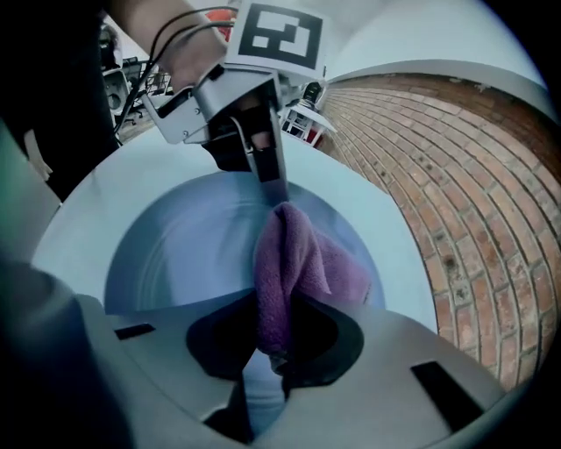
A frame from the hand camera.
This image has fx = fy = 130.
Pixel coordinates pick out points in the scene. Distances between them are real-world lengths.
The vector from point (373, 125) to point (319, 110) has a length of 86.5 inches.
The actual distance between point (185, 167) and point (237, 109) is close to 4.8 inches.
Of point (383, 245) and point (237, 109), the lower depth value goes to point (237, 109).
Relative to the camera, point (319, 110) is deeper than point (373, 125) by 58.5 inches.
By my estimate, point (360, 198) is 12.3 inches from the camera.
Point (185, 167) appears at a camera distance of 6.0 inches.
